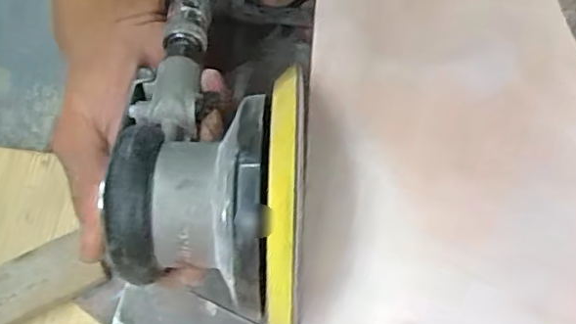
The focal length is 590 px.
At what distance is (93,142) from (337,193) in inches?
4.56

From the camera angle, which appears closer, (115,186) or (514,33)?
(115,186)

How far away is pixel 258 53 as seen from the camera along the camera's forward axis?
1.576ft

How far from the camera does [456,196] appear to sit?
26.1 centimetres

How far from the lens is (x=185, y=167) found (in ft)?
0.803

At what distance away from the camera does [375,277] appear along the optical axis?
0.245 meters

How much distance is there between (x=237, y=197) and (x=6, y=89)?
1.134 feet

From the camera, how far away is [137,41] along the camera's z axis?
314mm

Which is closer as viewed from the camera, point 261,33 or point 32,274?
point 32,274

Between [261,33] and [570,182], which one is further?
[261,33]

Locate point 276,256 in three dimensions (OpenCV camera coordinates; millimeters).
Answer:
(-4, 34, 214)

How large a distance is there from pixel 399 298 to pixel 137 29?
0.194 metres

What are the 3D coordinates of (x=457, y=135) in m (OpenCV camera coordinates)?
(0.075, -0.012, 0.272)

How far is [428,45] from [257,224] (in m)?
0.126

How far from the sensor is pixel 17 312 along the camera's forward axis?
0.356 metres

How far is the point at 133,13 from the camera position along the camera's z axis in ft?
1.049

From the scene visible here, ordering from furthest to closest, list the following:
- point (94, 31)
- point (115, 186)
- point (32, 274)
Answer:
1. point (32, 274)
2. point (94, 31)
3. point (115, 186)

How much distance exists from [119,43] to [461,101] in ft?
0.570

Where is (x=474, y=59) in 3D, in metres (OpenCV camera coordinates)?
(0.086, -0.047, 0.283)

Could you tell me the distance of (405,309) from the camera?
0.788 ft

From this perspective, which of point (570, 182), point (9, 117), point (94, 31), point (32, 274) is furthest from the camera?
point (9, 117)

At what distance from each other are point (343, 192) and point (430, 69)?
7.3cm

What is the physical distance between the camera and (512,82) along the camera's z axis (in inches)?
11.08
